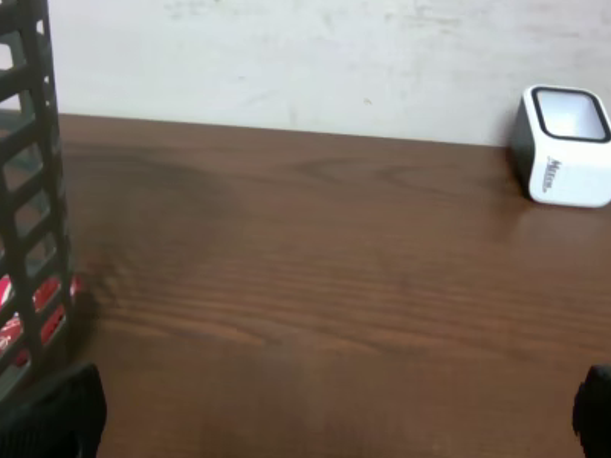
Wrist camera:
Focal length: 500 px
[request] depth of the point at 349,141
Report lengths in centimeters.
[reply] 57.5
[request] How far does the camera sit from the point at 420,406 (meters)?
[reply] 0.282
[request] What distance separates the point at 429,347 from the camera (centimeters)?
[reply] 31.9
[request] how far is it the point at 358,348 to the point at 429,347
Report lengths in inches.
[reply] 1.9
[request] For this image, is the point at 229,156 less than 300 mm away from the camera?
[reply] no
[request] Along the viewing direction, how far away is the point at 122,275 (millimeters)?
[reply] 368
